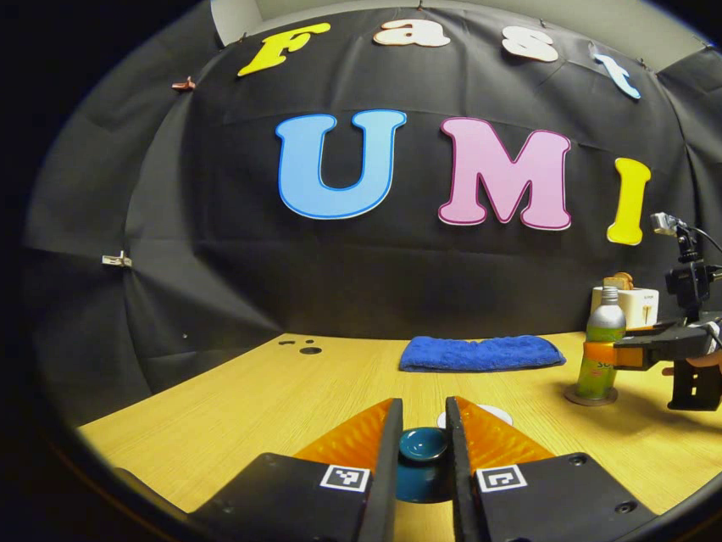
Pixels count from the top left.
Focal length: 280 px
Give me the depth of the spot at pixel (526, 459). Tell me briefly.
2.2 inches.
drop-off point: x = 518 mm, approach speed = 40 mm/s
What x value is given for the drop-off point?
The drop-off point's x value is 518 mm.
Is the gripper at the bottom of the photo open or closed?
The gripper is nearly closed, with its two fingers around a dark teal object.
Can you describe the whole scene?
A gripper with black and orange fingers reaches over a light wooden table toward a dark teal object. A folded blue towel lies farther back, and on the right another gripper is at a bottle of green liquid. Behind the table, colourful letters spelling "Fast UMI" hang on a black cloth backdrop.
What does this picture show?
It shows a wrist or hand-held camera's view of a gripper working at a wooden table, with a blue towel, a green bottle and a black backdrop with big colourful letters.
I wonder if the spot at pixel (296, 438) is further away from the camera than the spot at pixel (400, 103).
No.
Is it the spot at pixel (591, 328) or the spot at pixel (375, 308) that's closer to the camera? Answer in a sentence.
The spot at pixel (591, 328) is closer.
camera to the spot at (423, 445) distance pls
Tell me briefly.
Roughly 3.7 inches.
